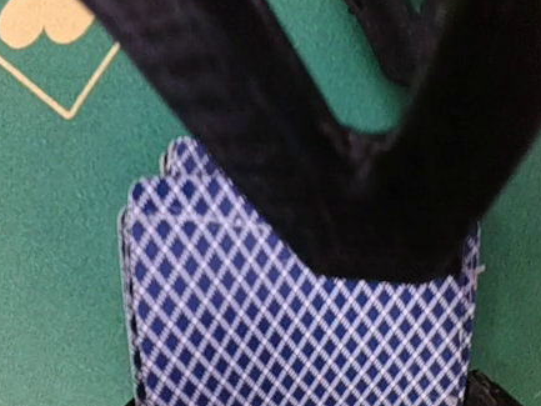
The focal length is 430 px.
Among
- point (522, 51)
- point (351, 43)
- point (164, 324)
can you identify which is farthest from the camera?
point (351, 43)

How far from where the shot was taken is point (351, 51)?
95 mm

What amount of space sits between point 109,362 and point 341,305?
2.57 inches

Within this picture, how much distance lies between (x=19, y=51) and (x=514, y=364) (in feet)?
0.523

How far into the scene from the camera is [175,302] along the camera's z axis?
67mm

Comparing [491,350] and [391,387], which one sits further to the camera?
[491,350]

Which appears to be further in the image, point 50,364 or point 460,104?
point 50,364

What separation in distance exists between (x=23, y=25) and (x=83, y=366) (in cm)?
9.1

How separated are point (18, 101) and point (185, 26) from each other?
0.088 meters

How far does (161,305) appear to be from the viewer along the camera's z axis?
66 mm

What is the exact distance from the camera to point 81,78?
95mm

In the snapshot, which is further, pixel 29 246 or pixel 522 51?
pixel 29 246

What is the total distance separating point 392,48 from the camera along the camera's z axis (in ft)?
0.292

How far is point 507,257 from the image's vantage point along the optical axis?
0.321 ft

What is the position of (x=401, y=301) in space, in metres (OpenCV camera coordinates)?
(0.023, 0.018, 0.072)

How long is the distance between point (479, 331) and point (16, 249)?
0.122 meters

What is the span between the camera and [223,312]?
68mm

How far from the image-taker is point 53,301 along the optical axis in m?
0.098

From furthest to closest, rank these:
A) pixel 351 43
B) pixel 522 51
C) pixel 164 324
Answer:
pixel 351 43 → pixel 164 324 → pixel 522 51

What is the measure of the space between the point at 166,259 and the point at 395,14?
7.0 cm

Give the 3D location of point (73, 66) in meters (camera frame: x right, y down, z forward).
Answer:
(-0.050, -0.033, 0.095)

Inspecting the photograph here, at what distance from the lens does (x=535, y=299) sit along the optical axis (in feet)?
0.324

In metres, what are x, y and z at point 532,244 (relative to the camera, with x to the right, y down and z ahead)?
(0.070, 0.012, 0.098)
